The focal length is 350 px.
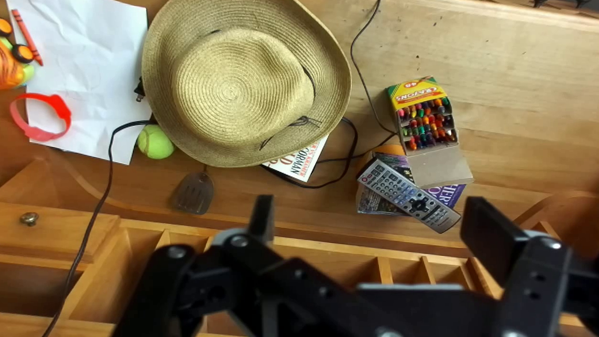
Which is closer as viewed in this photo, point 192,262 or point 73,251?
point 192,262

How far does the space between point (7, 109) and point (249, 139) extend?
45.9 centimetres

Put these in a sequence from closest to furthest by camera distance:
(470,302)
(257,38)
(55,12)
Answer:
(470,302) → (257,38) → (55,12)

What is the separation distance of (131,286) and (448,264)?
0.520m

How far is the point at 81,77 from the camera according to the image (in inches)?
22.53

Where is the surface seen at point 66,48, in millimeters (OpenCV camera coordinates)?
(-365, -188, 551)

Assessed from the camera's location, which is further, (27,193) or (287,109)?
(27,193)

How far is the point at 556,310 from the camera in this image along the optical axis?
0.079m

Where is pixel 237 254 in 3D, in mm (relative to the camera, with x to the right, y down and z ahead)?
(-19, 27, 109)

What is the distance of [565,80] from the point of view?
1.830 feet

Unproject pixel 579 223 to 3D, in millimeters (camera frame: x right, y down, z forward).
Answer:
(578, 114, 723)

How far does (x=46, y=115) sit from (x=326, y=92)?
0.481 meters

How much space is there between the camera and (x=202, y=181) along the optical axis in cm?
67.4

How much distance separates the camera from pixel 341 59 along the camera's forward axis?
1.739 ft

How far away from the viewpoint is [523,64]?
547mm

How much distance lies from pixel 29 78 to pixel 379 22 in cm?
55.6

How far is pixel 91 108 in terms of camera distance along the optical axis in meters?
0.599

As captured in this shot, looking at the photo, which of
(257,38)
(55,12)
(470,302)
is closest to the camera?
(470,302)

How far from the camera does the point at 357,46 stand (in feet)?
1.769

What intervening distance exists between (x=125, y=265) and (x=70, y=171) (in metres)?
0.248

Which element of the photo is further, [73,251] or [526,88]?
[526,88]

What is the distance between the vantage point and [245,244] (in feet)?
0.373

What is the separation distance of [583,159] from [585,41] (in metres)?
0.229
